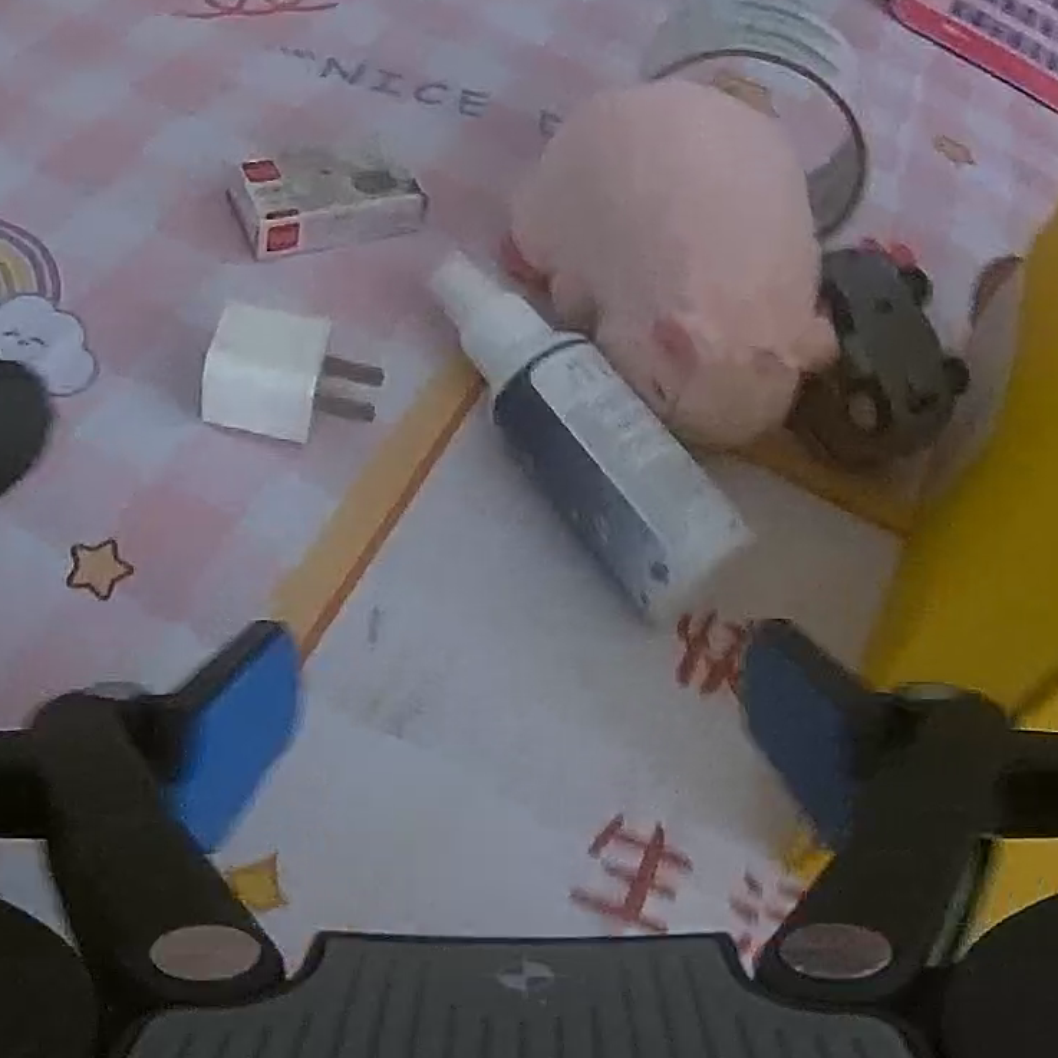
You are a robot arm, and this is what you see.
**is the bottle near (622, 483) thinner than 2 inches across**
yes

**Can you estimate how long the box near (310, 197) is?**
5.7 centimeters

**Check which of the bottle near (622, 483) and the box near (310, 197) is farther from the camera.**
the box

